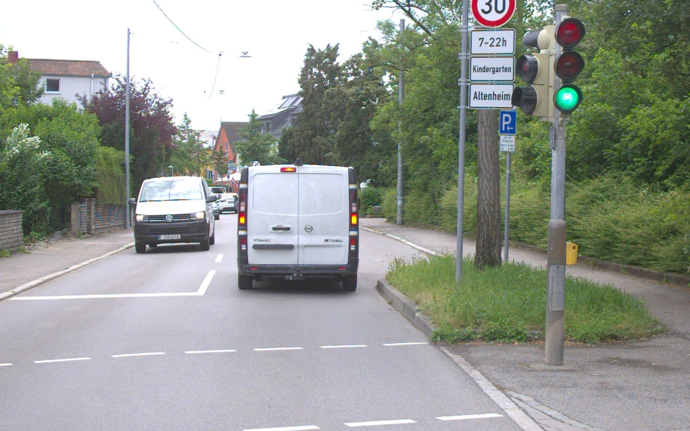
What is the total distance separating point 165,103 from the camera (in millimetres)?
56638

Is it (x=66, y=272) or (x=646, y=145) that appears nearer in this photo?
(x=66, y=272)

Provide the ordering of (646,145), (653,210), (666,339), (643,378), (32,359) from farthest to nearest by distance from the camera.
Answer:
(646,145) > (653,210) > (666,339) > (32,359) > (643,378)

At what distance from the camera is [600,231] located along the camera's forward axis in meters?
23.6

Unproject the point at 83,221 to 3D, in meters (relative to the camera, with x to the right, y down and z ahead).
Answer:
(-8.10, 0.19, 38.61)

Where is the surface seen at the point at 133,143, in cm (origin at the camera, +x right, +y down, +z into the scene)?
(-941, -319, 5538)

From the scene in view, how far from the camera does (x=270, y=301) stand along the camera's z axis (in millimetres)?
17865

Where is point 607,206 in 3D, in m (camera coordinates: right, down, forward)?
(5.20, -0.17, 24.65)

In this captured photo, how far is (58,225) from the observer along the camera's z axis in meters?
37.7

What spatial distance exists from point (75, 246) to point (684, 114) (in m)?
16.9

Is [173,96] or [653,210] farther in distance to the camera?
[173,96]

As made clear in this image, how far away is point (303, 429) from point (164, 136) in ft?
160

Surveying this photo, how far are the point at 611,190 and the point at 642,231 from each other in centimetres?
329

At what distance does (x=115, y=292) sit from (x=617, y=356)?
31.1ft

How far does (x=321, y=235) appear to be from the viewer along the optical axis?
18224 mm

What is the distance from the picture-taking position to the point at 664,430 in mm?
8492

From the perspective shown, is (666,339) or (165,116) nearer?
(666,339)

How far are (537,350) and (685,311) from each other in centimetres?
435

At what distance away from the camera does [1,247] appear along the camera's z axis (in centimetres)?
2600

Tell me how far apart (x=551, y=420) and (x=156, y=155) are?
158 feet

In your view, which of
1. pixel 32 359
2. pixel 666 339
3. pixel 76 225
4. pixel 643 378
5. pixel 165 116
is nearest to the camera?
pixel 643 378

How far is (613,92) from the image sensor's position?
27770 mm

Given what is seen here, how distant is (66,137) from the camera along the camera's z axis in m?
38.8
